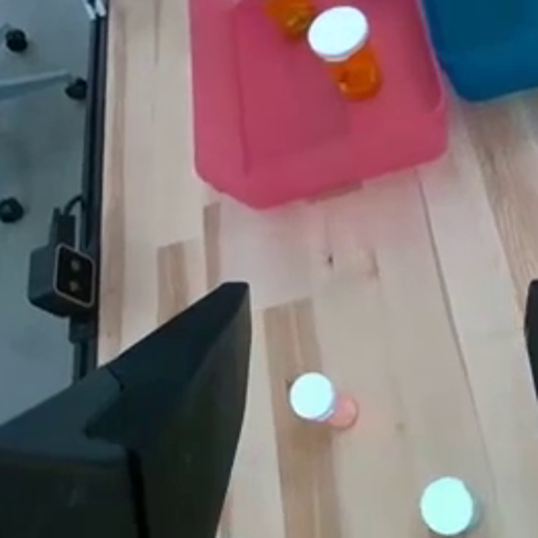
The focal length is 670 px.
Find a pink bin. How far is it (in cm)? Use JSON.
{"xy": [307, 127], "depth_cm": 55.5}
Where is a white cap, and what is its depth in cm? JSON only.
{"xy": [340, 27], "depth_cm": 49.7}
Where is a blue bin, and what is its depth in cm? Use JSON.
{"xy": [494, 56], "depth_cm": 45.7}
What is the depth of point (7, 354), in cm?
160.1
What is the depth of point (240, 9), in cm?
64.8
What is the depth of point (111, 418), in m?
0.063
